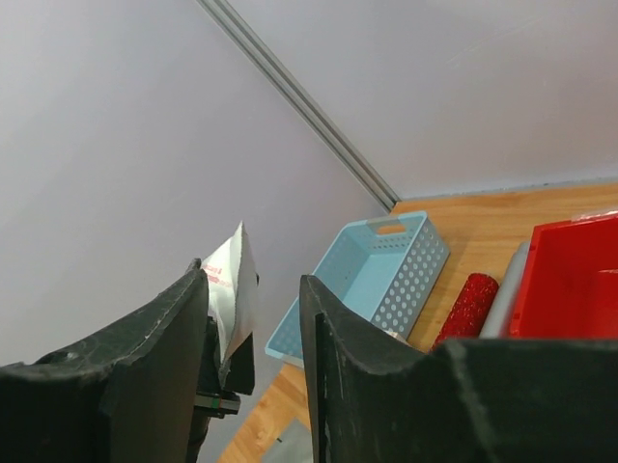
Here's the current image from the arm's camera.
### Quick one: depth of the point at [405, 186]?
35.2 in.

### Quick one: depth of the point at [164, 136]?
28.6 in.

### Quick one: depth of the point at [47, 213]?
24.9 in.

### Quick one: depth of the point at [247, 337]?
10.3 in.

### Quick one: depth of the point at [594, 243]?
18.3 in.

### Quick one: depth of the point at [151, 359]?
3.0 in.

